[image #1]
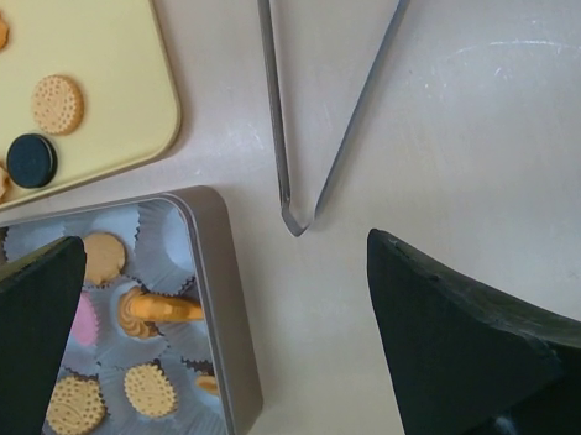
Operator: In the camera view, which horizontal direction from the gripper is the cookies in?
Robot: left
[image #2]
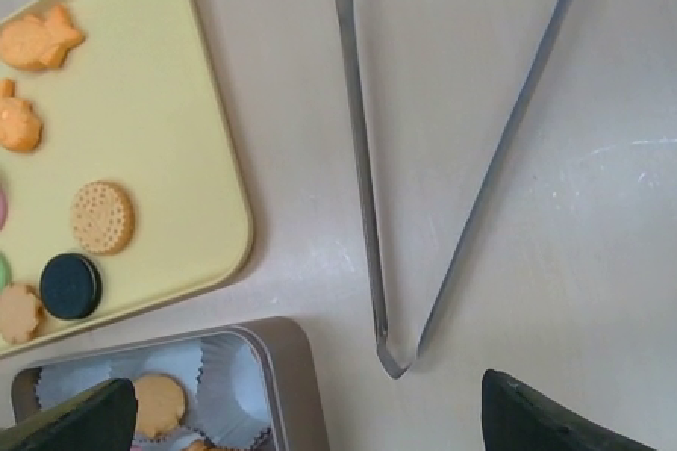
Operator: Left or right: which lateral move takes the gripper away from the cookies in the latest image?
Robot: right
